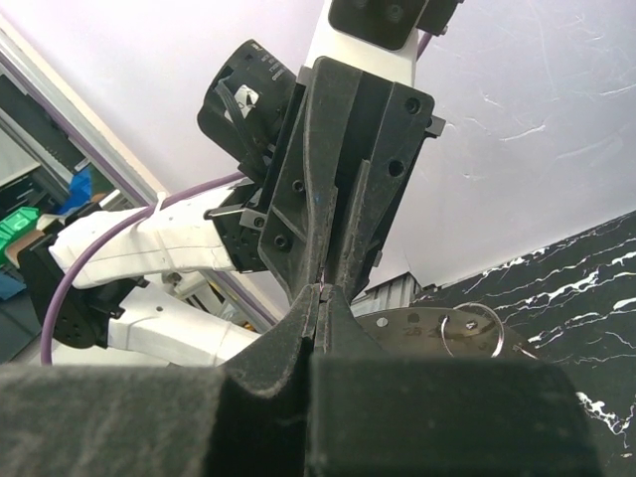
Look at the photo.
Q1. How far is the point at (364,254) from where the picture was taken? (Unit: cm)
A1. ~17.7 cm

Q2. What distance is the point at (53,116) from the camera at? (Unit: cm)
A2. ~70.7 cm

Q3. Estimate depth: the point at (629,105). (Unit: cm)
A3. ~51.6 cm

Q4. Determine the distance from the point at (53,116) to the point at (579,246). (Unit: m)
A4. ~0.806 m

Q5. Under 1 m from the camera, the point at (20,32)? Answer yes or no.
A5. yes

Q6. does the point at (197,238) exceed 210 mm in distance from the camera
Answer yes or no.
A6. yes

